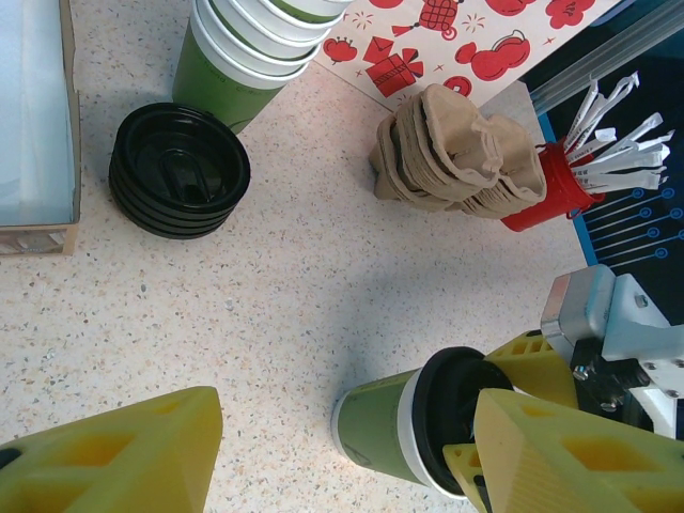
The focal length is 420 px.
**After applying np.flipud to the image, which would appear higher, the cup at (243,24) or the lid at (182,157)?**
The lid

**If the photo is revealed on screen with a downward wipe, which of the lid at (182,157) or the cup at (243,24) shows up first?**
The cup

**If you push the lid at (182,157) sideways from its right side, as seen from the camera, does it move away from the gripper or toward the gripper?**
Away from the gripper

